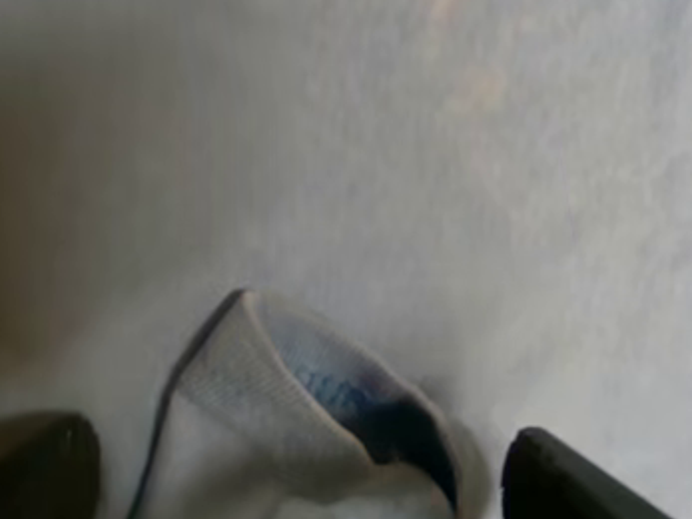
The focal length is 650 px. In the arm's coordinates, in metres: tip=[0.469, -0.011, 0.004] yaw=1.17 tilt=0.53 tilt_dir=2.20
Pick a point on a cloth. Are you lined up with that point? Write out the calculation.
Cloth: pixel (300, 484)
Going straight down, the gripper lands at: (290, 442)
Offset right in the image ≈ 0.002 m
Offset up in the image ≈ -0.007 m
Image right, in the arm's axes = (cos(yaw), sin(yaw)) = (cos(1.17), sin(1.17)) = (0.390, 0.921)
Image up, in the arm's axes = (-sin(yaw), cos(yaw)) = (-0.921, 0.390)
Move = offset right · image right + offset up · image up = 0.002 · (0.390, 0.921) + (-0.007) · (-0.921, 0.390) = (0.007, -0.001) m
Goal = tip + move = (0.469, -0.011) + (0.007, -0.001) = (0.476, -0.012) m
Length of the move = √(0.007² + (-0.001)²) = 0.007 m
Lined up (within 0.02 m)? 0.007 < 0.02, so yes
